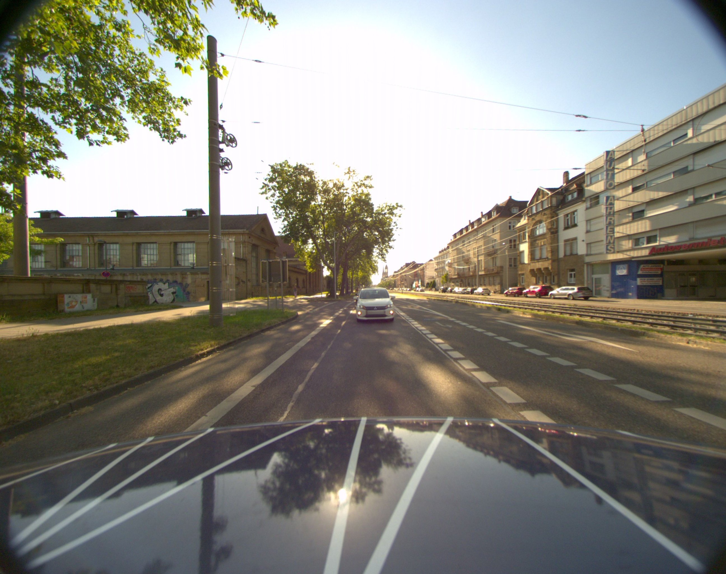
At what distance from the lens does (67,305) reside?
11698mm

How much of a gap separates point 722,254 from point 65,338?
130 ft

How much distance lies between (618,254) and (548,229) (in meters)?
10.2

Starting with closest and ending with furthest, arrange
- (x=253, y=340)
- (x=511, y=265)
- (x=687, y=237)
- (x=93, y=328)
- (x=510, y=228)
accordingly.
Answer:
(x=253, y=340) → (x=93, y=328) → (x=687, y=237) → (x=511, y=265) → (x=510, y=228)

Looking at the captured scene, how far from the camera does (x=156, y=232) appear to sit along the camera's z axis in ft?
96.1

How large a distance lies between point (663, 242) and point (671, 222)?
1.73 meters

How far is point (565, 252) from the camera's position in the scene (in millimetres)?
34154

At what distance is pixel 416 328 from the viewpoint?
9.75 metres

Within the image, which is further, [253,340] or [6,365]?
[253,340]

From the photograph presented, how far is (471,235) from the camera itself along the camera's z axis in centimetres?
6552

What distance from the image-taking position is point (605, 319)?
11829 mm

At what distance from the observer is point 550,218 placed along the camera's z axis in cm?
3544

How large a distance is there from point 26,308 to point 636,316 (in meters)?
28.4

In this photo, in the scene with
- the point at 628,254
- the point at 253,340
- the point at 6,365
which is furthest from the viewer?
the point at 628,254

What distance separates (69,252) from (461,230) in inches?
3077

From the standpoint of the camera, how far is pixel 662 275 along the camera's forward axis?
988 inches

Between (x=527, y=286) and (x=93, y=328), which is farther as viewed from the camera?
(x=527, y=286)

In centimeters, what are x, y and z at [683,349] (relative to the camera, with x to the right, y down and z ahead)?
(703, 132, 562)

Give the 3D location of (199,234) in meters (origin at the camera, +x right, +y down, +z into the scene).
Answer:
(-19.17, -6.37, 29.56)

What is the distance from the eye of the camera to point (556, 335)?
302 inches

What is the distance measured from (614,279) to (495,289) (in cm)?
2594

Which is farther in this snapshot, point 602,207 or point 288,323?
point 602,207

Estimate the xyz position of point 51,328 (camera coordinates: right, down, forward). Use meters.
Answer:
(-10.87, 1.34, 8.86)
